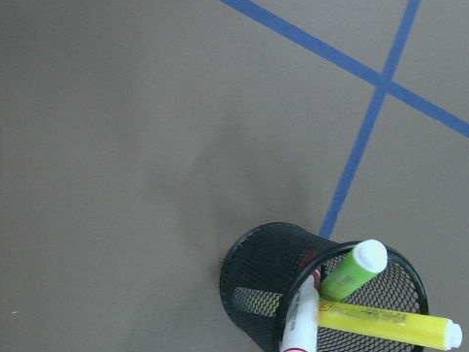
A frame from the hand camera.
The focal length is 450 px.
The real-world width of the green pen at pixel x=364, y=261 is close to 1.6 centimeters.
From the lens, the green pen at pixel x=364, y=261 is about 22.4 centimeters away.
